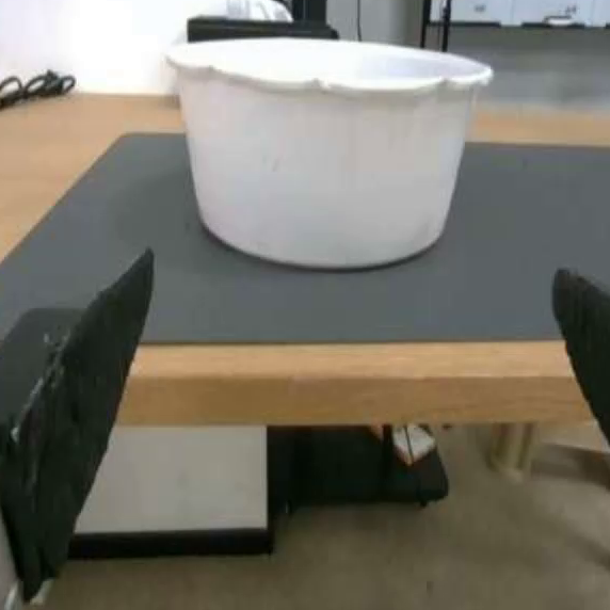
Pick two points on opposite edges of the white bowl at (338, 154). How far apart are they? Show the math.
True size ≈ 18.6 cm
Opposite edges: (189, 147), (459, 160)
Size in pixels = √((459 - 189)² + (160 - 147)²) = 270 px
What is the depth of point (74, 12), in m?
0.825
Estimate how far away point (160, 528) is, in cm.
114.7
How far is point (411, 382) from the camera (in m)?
0.286
